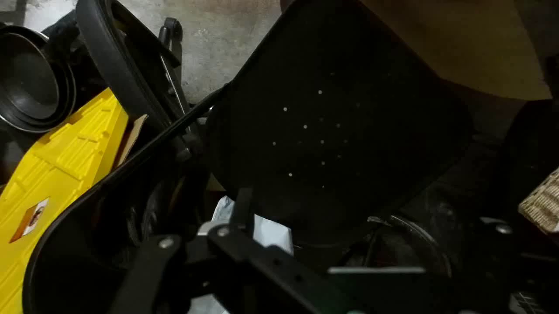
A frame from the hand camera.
Question: Depth of the yellow lid at pixel (66, 161) from the viewer?
A) 79.8 centimeters
B) 144.0 centimeters
Answer: A)

Question: Where along the depth axis is the seat at pixel (349, 113), counting from the camera?
A) 17.2 centimeters
B) 31.3 centimeters
C) 57.1 centimeters
Answer: C)

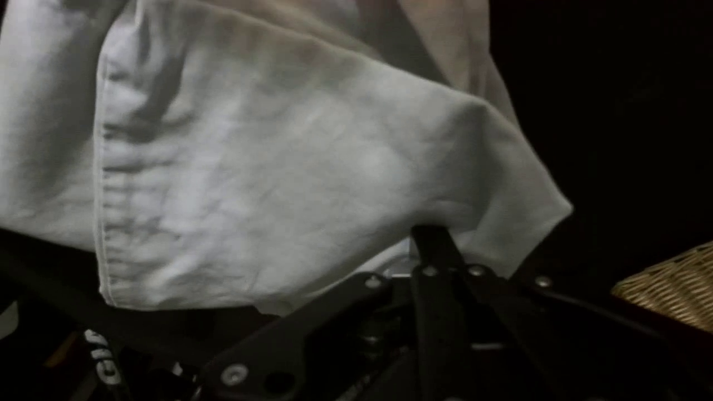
Question: Depth of point (266, 114) from the viewer?
A) 23.0 centimeters
B) 15.8 centimeters
Answer: B)

Question: Where along the depth axis is the towel at pixel (289, 156), counting from the camera?
A) 8.8 centimeters
B) 16.4 centimeters
Answer: B)

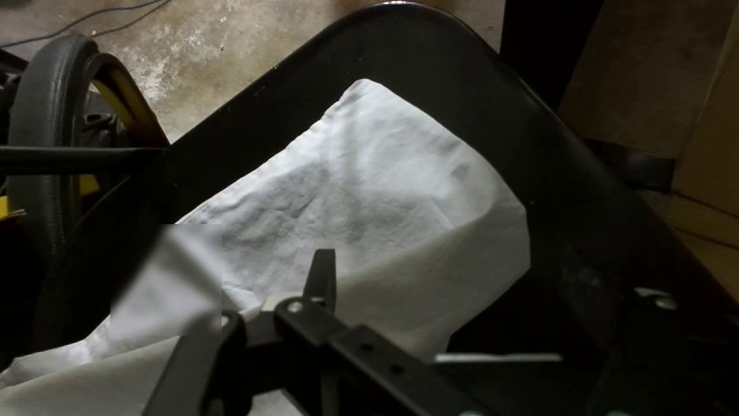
Question: Depth of the seat at pixel (496, 110) from the viewer?
A) 125.4 centimeters
B) 27.8 centimeters
C) 59.1 centimeters
Answer: B)

Question: Where along the depth axis is the towel at pixel (375, 156), counting from the camera?
A) 55.8 centimeters
B) 26.6 centimeters
C) 117.2 centimeters
D) 12.7 centimeters
Answer: B)

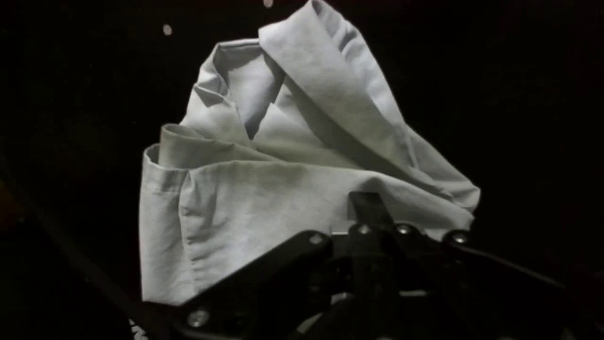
Question: Depth of point (195, 313) from the viewer?
A) 8.6 centimeters
B) 4.4 centimeters
C) 6.1 centimeters
Answer: A)

Question: Where along the depth axis is point (123, 289), counting from the camera?
A) 55.5 centimeters
B) 32.3 centimeters
Answer: B)

